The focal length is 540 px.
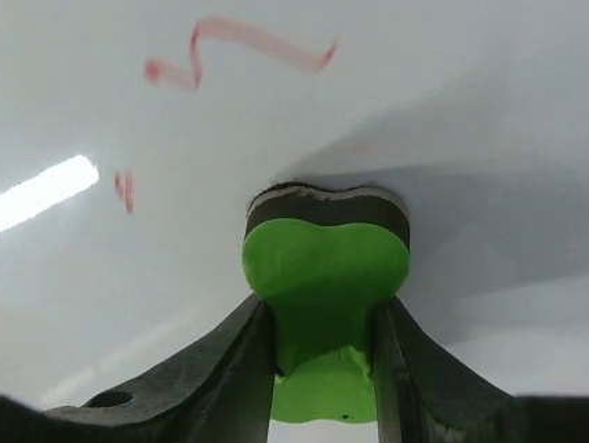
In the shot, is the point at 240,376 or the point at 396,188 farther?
the point at 396,188

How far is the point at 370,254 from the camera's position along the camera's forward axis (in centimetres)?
11.4

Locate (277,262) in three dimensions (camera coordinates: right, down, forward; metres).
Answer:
(-0.003, 0.009, 0.116)

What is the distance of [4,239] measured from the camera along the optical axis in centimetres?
17.5

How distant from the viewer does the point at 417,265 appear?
0.486 feet

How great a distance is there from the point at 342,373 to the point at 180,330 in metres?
0.08

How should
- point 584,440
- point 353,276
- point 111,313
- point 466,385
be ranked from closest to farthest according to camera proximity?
point 584,440
point 466,385
point 353,276
point 111,313

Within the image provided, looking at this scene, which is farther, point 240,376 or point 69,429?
point 240,376

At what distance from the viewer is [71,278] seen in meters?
0.18

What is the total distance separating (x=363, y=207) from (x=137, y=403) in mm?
62

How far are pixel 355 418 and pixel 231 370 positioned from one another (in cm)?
7.2

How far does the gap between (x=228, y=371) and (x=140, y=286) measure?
0.10 m

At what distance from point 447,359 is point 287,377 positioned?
57 mm

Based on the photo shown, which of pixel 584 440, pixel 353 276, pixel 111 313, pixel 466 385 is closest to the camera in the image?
pixel 584 440

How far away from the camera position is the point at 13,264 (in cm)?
18.3

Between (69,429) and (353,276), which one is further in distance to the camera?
(353,276)

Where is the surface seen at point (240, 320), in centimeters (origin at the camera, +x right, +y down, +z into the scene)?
(-1.1, 2.0, 11.2)

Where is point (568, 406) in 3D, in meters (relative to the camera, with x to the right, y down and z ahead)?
(0.017, 0.012, 0.033)

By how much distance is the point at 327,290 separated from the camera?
0.12m

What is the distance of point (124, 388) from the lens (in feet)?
0.26

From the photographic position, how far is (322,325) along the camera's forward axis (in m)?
0.12

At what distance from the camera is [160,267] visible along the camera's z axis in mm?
169
